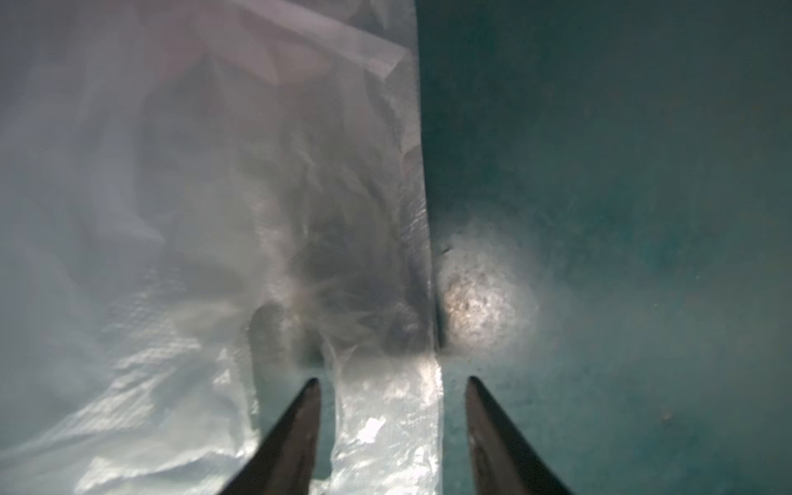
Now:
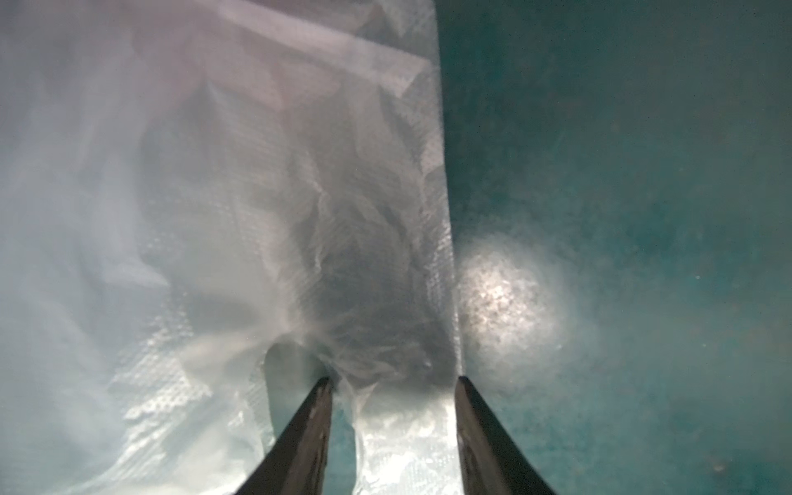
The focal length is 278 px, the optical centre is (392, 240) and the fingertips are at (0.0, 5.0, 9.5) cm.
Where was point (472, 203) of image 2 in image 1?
[465, 172]
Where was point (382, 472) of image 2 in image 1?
[359, 434]
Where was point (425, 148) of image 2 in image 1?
[404, 129]
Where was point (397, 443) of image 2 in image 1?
[374, 404]
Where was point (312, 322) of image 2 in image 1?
[298, 286]
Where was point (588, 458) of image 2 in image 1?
[559, 411]
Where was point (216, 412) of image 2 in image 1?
[204, 368]
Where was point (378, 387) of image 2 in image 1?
[358, 349]
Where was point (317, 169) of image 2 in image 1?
[307, 141]
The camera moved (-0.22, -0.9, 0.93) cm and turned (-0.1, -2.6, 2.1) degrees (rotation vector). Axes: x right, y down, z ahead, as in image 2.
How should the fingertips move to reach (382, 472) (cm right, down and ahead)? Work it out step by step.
Match in image 1: (359, 434)
Lens distortion: small
With the camera's turn undone = (359, 434) rotated by (0.1, 2.6, -2.1) degrees = (379, 433)
Disparity in y = 433 - 472 = -39 px
Pixels from centre = 433 - 240 = 193 px
Depth = (focal length * move down - pixels from centre * move ahead) / disparity = (278 * (-0.9) - 193 * 0.93) / (-39) = (-250.2 - 179.49) / (-39) = -429.69 / (-39) = 11.0 cm
Right of the camera ~ -0.4 cm
Down from the camera ~ 8.6 cm
From the fingertips = (right, down, depth) - fingertips = (-0.4, 8.6, 11.0) - (0.0, 5.0, 9.5) = (-0.4, 3.6, 1.5) cm
Between the fingers? no
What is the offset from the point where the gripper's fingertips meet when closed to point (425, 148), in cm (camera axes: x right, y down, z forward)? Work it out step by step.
Match in image 1: (404, 129)
Lens distortion: small, but non-square pixels can throw off triangulation
Depth by eye ~ 7.6 cm
Right of the camera = (x - centre x) * depth / focal length = (425 - 392) * 7.6 / 278 = 0.9 cm
Down from the camera = (y - centre y) * depth / focal length = (148 - 240) * 7.6 / 278 = -2.5 cm
From the fingertips = (right, down, depth) - fingertips = (0.9, -2.5, 7.6) - (0.0, 5.0, 9.5) = (0.9, -7.5, -1.9) cm
Between the fingers? no
